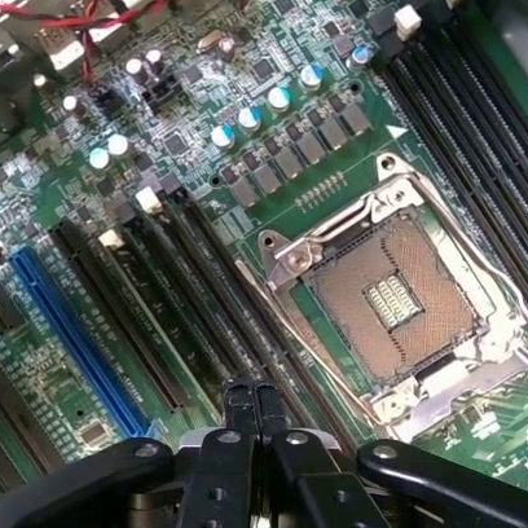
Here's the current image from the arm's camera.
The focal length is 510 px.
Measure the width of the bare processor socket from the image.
Close to 0.048 metres.
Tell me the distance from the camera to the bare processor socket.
0.204 metres from the camera.
